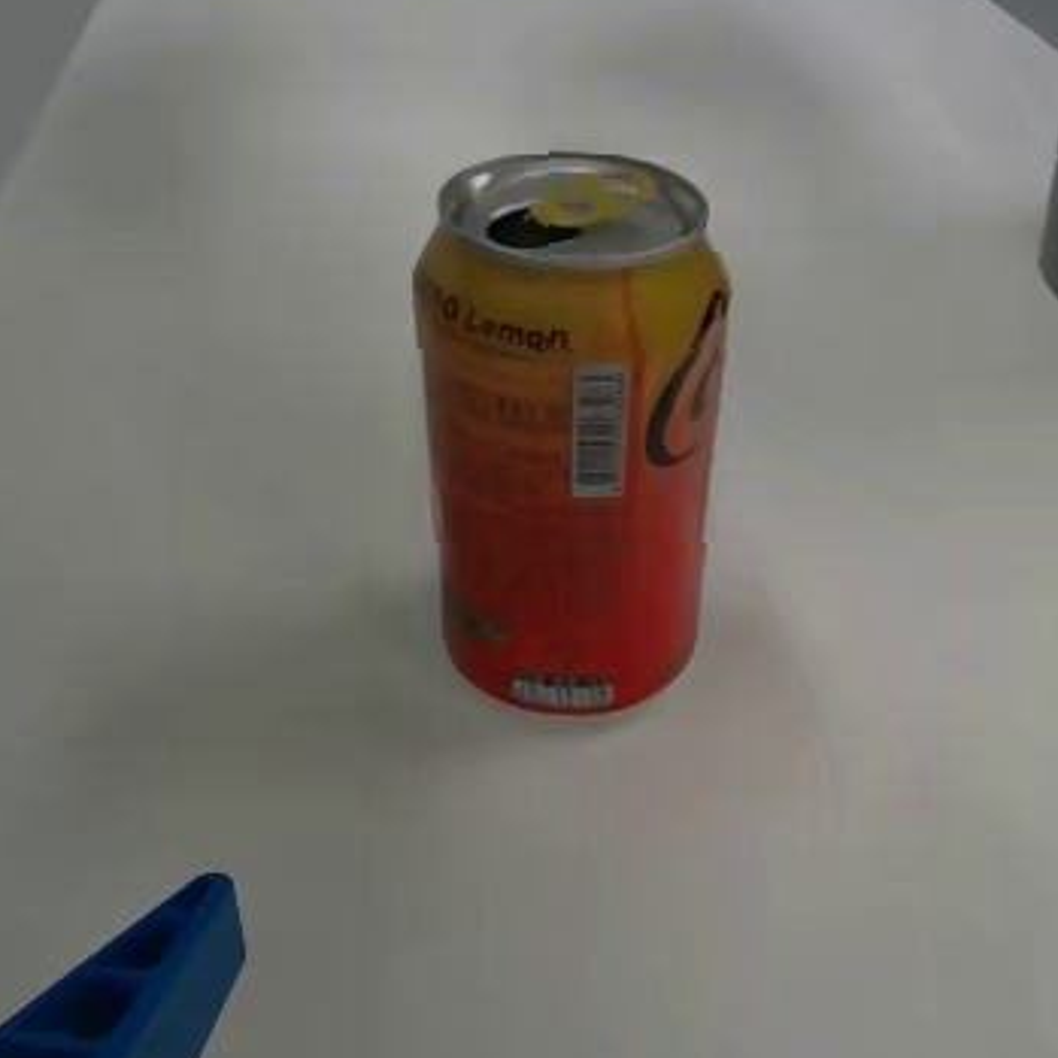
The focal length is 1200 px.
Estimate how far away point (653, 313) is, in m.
0.228
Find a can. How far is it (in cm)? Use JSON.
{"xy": [574, 450], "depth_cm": 24.1}
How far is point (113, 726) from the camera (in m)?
0.276
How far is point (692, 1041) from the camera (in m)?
0.231
